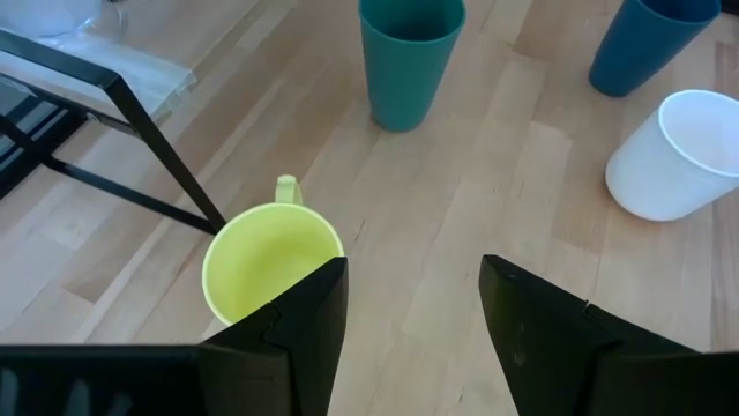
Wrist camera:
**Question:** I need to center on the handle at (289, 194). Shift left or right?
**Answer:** left

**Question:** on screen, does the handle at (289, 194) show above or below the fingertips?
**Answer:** above

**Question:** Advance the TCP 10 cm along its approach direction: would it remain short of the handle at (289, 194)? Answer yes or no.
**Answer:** yes

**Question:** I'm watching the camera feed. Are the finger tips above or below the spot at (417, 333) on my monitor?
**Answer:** above

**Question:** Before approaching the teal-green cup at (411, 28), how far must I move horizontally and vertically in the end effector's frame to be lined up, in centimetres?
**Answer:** right 2.5 / up 9.8

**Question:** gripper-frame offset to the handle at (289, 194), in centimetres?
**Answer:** left 7.0 / down 2.4 / forward 15.7

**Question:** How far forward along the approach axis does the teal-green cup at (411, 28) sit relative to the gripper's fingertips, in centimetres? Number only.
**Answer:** 29.0

